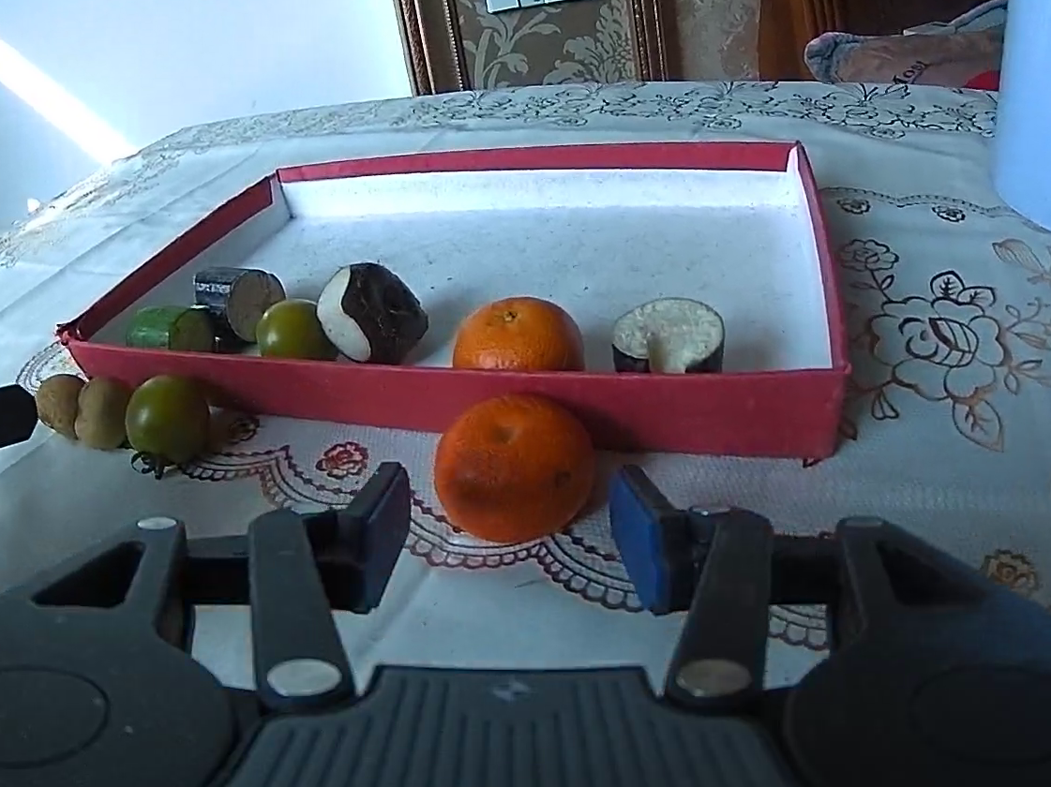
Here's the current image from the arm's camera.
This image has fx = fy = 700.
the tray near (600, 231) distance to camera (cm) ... 34
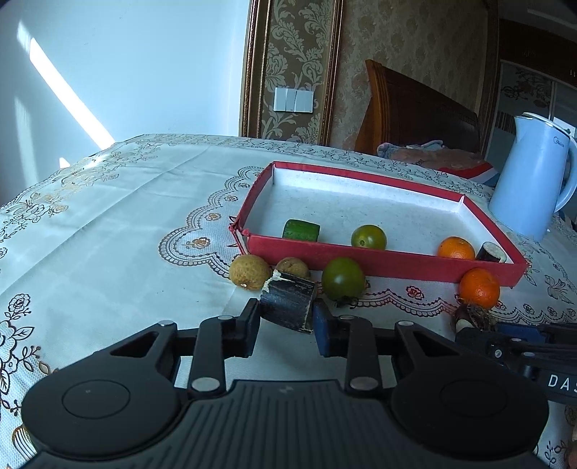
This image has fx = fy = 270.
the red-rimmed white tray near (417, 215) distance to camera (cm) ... 35
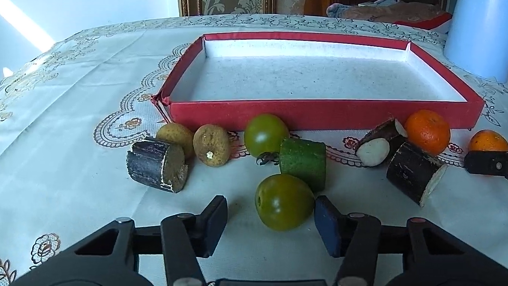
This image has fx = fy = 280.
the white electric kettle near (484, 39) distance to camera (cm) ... 37
